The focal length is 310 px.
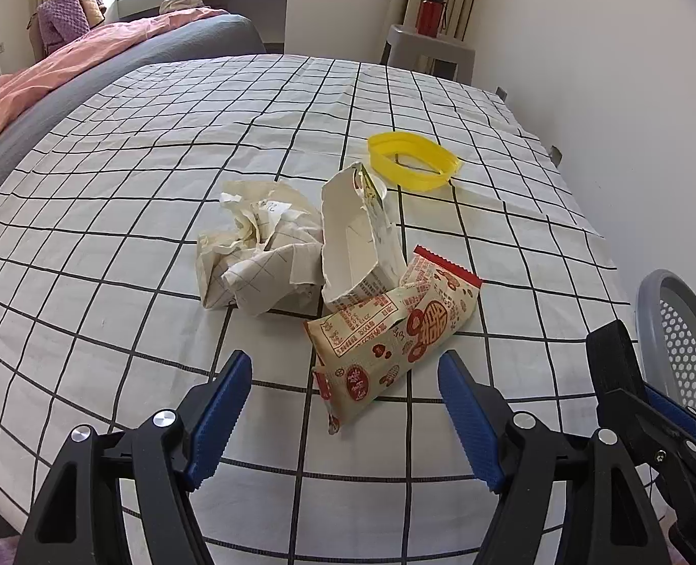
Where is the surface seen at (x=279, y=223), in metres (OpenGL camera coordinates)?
(-0.033, 0.029, -0.146)

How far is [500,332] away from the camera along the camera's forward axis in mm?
166

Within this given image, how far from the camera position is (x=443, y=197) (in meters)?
0.235

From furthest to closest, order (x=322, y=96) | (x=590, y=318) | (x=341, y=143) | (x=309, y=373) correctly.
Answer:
(x=322, y=96)
(x=341, y=143)
(x=590, y=318)
(x=309, y=373)

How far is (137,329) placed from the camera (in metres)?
0.138

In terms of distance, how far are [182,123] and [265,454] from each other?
0.322 meters

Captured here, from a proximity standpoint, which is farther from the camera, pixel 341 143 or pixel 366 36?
pixel 366 36

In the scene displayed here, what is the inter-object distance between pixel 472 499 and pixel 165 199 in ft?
0.870

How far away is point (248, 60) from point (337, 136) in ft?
1.113

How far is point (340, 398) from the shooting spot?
0.374 ft

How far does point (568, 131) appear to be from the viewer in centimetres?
64.7

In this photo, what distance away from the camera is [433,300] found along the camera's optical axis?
13.5 centimetres

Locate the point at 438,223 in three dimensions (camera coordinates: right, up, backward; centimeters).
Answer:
(6.5, 4.2, -21.4)

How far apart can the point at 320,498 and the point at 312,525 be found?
0.013m

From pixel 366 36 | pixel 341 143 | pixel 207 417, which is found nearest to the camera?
pixel 207 417

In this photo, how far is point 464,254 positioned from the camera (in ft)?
0.653

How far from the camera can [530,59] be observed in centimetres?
76.3

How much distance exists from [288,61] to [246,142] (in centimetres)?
31.2

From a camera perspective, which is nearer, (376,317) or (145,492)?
(145,492)

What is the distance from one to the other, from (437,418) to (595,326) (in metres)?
0.150

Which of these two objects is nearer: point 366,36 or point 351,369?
point 351,369

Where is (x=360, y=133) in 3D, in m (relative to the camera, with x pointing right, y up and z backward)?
(0.012, 0.143, -0.276)

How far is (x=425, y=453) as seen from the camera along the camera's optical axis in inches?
4.84
